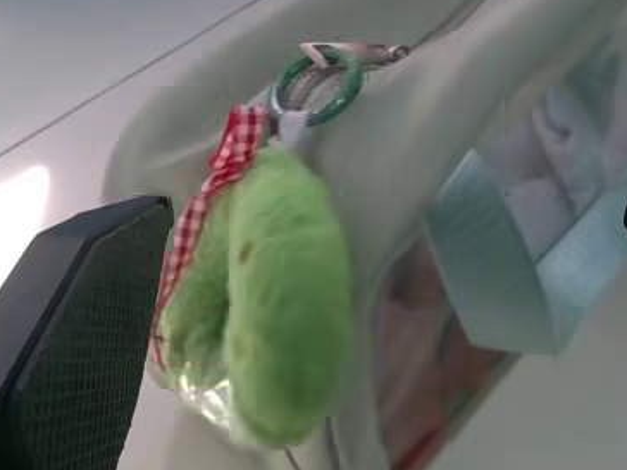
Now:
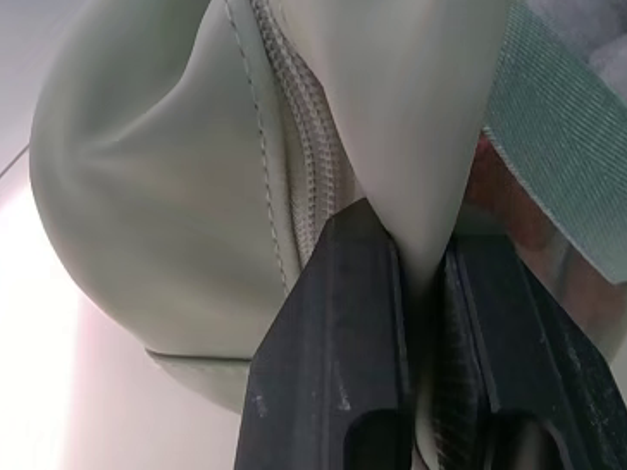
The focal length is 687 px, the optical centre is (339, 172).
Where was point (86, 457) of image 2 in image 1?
hidden
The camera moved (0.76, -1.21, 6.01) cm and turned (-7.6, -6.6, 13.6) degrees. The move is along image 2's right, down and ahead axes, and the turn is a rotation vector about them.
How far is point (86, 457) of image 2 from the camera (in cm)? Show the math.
Match in image 1: hidden, so can't triangulate
Depth ≈ 21.7 cm
